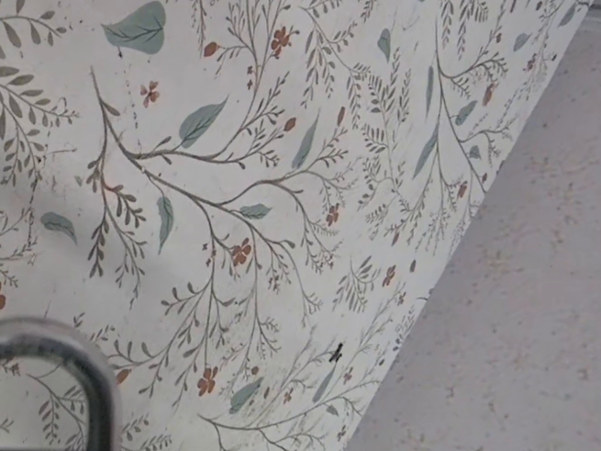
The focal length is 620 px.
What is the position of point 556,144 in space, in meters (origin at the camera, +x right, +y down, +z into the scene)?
(0.212, -0.073, 0.719)

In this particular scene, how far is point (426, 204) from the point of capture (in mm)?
553

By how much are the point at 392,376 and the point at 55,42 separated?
0.54 metres

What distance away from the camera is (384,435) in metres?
0.66

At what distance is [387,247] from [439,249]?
0.335ft

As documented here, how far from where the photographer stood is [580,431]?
2.082ft

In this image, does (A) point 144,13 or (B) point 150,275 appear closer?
(A) point 144,13

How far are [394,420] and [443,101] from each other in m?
0.29

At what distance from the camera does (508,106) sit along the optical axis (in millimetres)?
625

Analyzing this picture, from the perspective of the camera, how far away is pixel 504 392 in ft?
2.15

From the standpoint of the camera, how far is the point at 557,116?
0.73m

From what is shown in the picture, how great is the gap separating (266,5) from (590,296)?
1.506 ft

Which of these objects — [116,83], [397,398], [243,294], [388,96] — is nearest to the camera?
[116,83]

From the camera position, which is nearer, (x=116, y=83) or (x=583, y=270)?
(x=116, y=83)

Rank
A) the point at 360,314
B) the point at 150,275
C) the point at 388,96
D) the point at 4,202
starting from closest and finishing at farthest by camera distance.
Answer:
the point at 4,202
the point at 150,275
the point at 388,96
the point at 360,314

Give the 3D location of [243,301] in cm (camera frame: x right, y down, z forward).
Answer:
(-3.3, 4.1, 37.7)

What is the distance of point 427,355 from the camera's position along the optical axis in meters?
0.68

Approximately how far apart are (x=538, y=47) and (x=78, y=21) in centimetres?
49.7

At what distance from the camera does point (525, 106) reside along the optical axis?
659 millimetres

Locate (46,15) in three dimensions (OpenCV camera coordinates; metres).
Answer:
(-0.082, -0.068, 0.195)

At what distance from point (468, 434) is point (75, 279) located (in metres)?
0.47

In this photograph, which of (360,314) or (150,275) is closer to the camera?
(150,275)

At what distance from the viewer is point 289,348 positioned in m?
0.45
